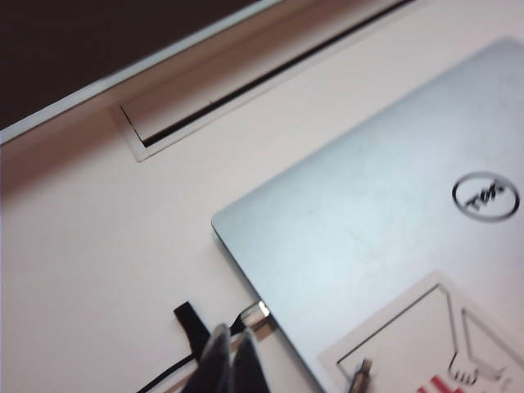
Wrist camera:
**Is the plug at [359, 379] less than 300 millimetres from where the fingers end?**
Yes

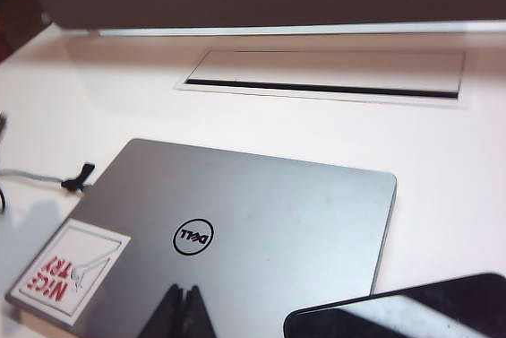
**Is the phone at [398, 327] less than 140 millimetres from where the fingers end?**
No

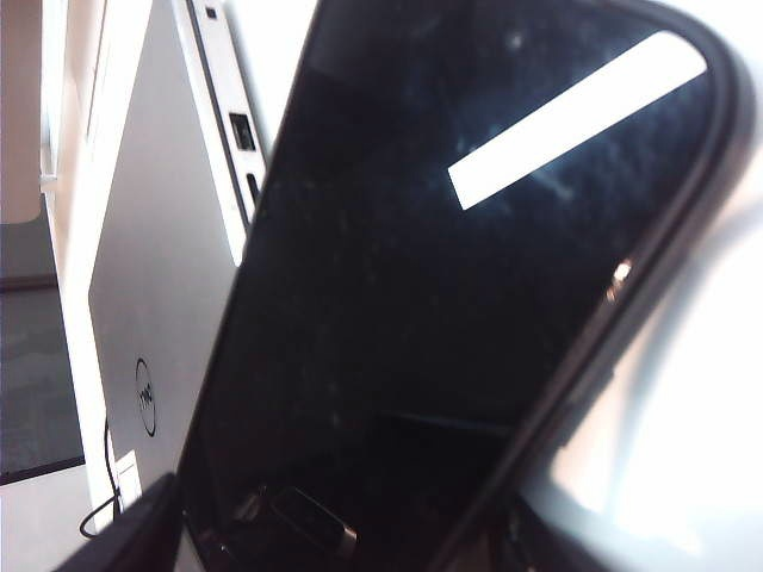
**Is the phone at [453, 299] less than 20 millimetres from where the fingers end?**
No

